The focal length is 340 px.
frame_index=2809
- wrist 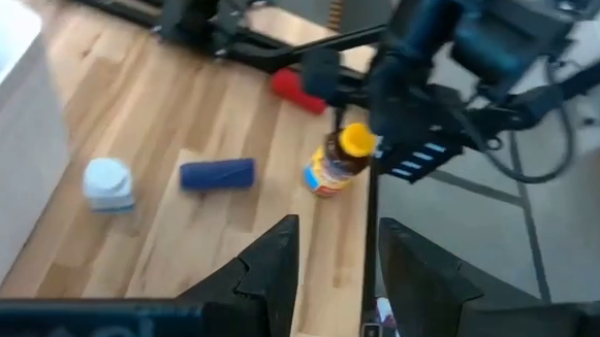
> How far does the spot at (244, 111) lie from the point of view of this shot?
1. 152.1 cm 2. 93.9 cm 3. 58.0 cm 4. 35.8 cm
3.
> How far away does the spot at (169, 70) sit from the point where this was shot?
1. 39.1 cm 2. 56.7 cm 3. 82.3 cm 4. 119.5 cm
2.
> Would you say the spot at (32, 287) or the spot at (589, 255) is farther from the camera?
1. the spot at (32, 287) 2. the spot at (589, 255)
2.
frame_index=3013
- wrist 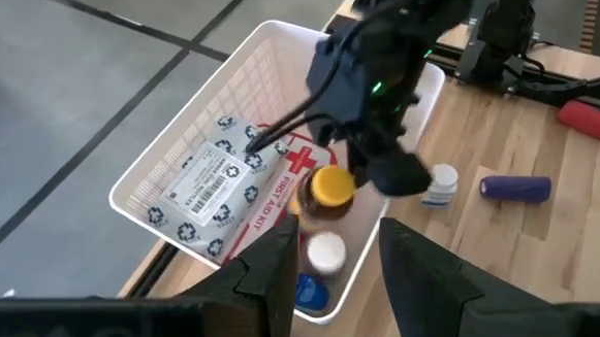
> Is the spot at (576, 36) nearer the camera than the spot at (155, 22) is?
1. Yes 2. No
1.
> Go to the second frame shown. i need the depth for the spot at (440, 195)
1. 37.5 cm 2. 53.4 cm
2.
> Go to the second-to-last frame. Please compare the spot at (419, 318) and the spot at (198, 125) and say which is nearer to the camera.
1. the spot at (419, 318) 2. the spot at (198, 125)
1.
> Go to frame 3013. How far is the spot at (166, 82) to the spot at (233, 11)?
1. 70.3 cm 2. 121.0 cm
1.
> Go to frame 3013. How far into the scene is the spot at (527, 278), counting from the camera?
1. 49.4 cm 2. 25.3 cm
1.
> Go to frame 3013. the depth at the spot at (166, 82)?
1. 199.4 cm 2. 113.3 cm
1.
